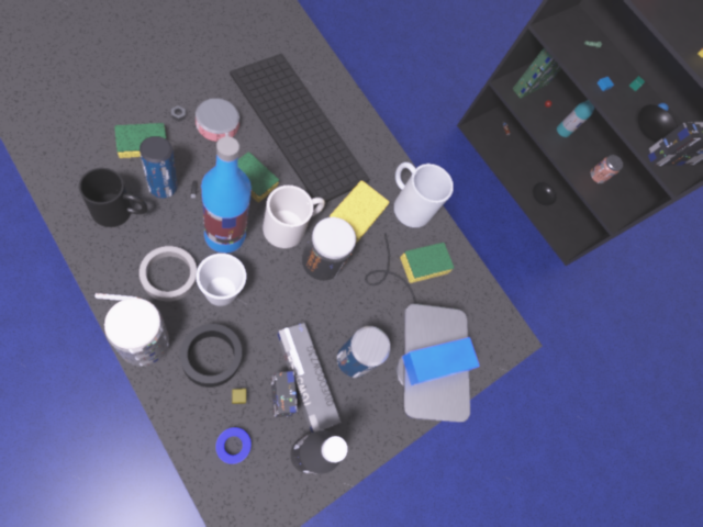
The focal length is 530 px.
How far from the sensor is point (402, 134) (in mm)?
2321

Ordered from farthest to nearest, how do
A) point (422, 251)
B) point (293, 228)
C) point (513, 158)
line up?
point (513, 158), point (422, 251), point (293, 228)

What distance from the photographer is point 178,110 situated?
106.7cm

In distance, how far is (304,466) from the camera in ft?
2.541

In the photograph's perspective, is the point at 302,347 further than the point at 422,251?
No

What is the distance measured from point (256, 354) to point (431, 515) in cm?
116.8

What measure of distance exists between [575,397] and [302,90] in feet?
5.289

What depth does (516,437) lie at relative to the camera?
194.0 centimetres

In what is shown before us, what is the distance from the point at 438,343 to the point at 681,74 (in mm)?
1521

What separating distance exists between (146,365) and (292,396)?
0.823 ft

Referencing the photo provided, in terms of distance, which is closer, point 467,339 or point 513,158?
point 467,339

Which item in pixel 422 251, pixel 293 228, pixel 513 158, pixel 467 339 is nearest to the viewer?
pixel 467 339

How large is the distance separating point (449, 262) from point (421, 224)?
0.104 meters

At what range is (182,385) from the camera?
887 millimetres

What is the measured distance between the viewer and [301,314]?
98.0 cm

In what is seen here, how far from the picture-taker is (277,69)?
114.9cm

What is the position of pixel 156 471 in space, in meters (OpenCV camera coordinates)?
(-0.604, 0.645, 1.629)

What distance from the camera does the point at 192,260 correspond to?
0.944m

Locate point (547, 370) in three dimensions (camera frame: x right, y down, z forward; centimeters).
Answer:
(77.1, 42.1, 206.8)

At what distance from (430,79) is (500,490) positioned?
5.856ft

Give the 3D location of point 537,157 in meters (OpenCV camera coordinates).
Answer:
(0.863, -0.491, 2.437)

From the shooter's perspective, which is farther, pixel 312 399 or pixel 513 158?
pixel 513 158

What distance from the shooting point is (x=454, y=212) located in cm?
223.6
